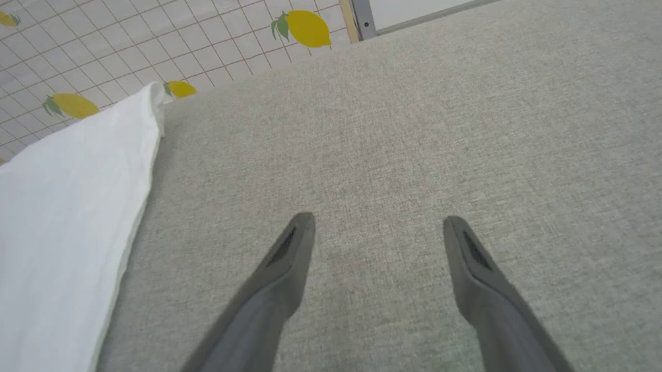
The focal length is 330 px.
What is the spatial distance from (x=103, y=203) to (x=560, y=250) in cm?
23.0

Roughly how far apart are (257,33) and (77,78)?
429 mm

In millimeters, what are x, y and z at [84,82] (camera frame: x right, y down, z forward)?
(-567, -238, 801)

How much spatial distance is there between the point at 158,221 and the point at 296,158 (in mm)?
76

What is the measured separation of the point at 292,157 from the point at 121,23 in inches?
29.45

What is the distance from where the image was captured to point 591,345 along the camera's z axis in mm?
83

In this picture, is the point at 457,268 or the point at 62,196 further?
the point at 62,196

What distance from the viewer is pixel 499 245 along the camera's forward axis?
0.357ft

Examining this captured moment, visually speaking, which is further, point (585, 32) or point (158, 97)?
point (158, 97)

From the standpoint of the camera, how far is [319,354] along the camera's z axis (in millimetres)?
104

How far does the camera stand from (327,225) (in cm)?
13.7

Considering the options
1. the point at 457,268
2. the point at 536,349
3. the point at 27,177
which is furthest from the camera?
the point at 27,177

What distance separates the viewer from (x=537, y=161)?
0.418 ft

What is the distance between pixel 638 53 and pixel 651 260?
5.17 inches

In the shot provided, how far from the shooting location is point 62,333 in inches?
5.61

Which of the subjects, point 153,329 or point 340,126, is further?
point 340,126

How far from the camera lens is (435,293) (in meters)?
0.105

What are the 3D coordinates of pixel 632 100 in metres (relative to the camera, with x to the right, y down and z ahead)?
(0.140, -0.040, 0.135)

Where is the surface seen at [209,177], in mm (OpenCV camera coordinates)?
(-65, -5, 185)

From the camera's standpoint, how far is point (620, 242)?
3.85 inches

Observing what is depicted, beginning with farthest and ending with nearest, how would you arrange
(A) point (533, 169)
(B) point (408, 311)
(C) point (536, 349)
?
1. (A) point (533, 169)
2. (B) point (408, 311)
3. (C) point (536, 349)

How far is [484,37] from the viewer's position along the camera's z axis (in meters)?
0.207
